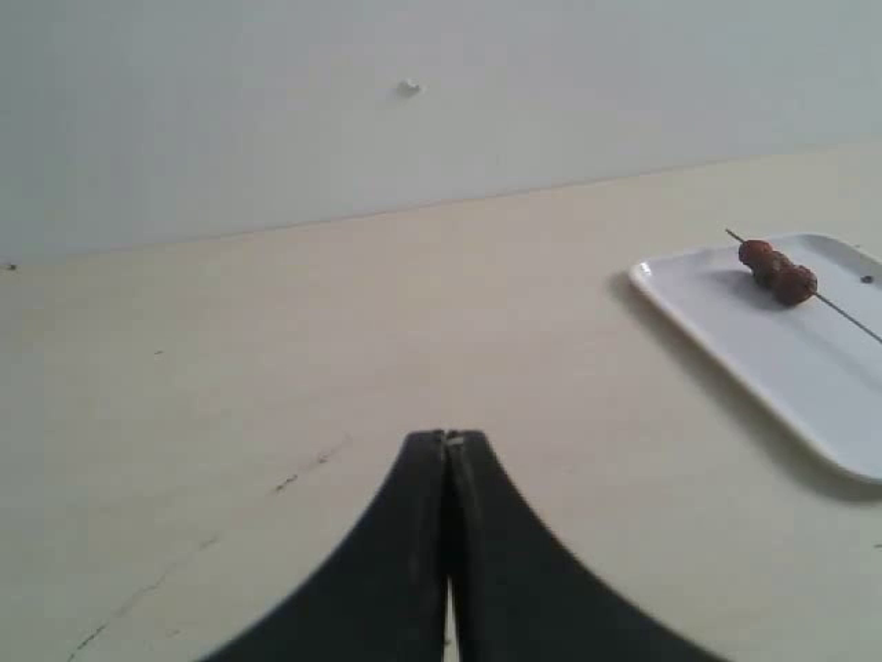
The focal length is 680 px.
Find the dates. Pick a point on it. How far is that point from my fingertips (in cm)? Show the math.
Where the fingertips would meet: pixel (448, 481), depth: about 12.0 cm
Dates: pixel (779, 271), depth: about 51.6 cm
Forward = object depth - fingertip depth = 51.6 - 12.0 = 39.6 cm
Right of the fingertips: about 25.5 cm
Down from the fingertips: about -5.4 cm
Total distance = sqrt(forward^2 + right^2 + down^2) = sqrt(39.6^2 + 25.5^2 + (-5.4)^2) = 47.4 cm
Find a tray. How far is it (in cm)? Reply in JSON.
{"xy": [773, 353], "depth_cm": 44.4}
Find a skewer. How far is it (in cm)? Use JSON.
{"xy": [845, 315], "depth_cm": 47.1}
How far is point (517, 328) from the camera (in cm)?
49.0
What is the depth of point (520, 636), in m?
0.062
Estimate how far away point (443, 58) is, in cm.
65.1
